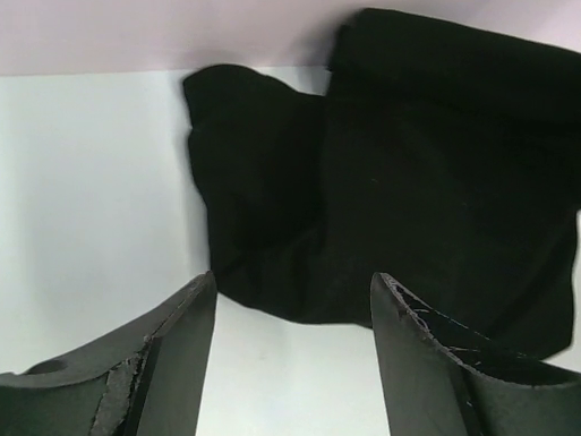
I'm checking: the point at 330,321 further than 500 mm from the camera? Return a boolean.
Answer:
false
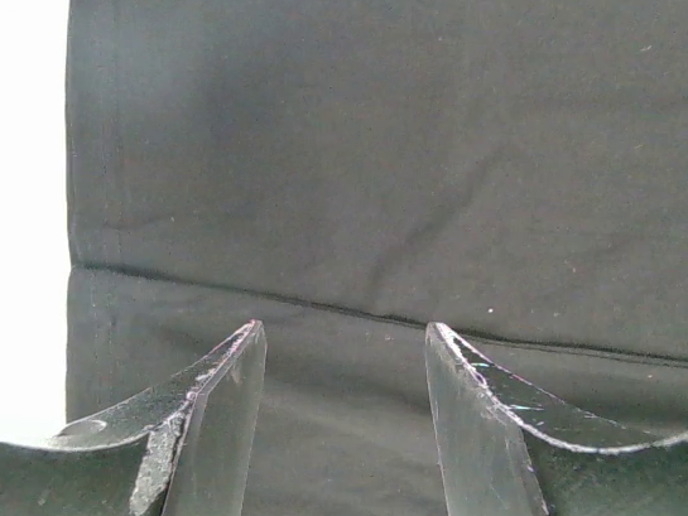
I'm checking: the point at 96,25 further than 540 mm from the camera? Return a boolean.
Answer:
false
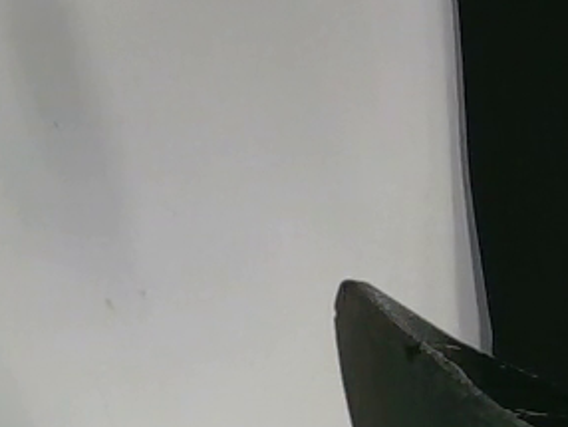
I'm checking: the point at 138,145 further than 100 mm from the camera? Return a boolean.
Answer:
true
